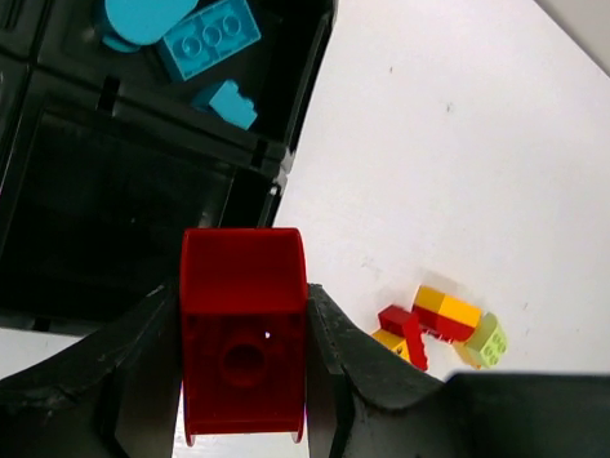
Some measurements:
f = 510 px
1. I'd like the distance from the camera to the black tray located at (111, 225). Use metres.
I'd say 0.320 m.
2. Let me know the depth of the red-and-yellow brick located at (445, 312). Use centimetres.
About 48.8 cm.
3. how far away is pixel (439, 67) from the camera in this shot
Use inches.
18.7 in, roughly.
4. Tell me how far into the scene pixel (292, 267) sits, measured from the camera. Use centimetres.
Looks like 14.2 cm.
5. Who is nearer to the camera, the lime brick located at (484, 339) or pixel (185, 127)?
Should be pixel (185, 127).
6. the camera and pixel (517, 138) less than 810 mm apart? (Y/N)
Y.
